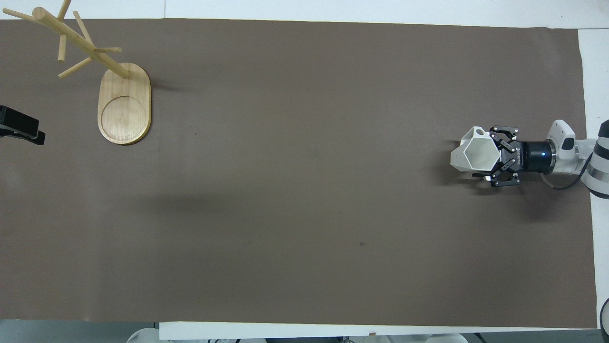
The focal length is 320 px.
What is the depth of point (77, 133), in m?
0.860
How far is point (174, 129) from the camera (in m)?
0.857
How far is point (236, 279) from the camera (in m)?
0.829
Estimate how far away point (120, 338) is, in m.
1.556
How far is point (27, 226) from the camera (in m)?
0.837
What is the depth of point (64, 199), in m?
0.843
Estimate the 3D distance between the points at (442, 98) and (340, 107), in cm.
27.8
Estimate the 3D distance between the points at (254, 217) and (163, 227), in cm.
23.5
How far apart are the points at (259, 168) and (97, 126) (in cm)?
44.3
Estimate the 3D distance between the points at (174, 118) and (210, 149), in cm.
12.7
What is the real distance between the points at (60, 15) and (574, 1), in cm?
125.6
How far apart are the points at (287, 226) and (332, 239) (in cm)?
12.3
